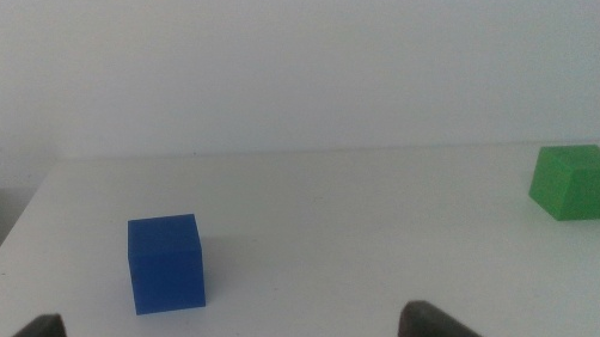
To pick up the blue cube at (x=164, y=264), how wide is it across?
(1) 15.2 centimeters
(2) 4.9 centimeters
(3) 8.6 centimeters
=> 2
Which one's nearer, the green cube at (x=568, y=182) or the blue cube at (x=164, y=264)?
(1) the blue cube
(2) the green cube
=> 1
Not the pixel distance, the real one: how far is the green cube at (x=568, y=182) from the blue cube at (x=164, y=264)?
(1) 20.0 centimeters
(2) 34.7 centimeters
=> 2
